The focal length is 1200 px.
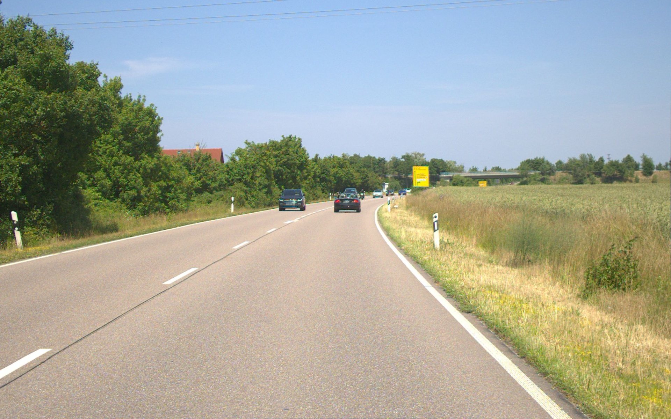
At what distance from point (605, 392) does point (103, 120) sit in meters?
35.7

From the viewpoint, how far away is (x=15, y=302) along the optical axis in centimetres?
1630

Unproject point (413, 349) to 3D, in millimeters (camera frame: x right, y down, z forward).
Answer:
(782, 1392, 11648)

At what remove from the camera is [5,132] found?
1301 inches

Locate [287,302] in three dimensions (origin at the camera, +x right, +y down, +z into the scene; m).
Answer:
(-0.63, 1.33, 16.44)

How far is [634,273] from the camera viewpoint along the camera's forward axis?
18.0 meters

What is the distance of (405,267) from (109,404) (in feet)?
51.8

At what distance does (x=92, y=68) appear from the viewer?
1552 inches

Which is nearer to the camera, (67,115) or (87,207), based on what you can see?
(67,115)

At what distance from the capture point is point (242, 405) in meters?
8.57

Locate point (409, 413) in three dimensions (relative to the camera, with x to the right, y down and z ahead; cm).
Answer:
(53, 143, 828)

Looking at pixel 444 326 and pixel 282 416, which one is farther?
pixel 444 326

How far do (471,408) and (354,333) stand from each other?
453 centimetres

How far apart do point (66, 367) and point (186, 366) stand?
105 cm

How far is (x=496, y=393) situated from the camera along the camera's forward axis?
9160mm

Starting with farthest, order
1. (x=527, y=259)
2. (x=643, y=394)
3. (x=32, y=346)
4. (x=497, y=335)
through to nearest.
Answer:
(x=527, y=259) → (x=497, y=335) → (x=32, y=346) → (x=643, y=394)

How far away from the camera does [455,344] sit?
12052 mm

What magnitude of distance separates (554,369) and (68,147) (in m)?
32.0

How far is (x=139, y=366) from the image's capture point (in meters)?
10.4

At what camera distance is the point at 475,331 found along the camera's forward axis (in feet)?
43.1

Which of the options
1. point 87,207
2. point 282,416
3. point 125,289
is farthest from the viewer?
point 87,207

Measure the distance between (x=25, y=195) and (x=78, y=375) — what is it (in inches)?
1144

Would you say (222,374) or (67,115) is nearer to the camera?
(222,374)
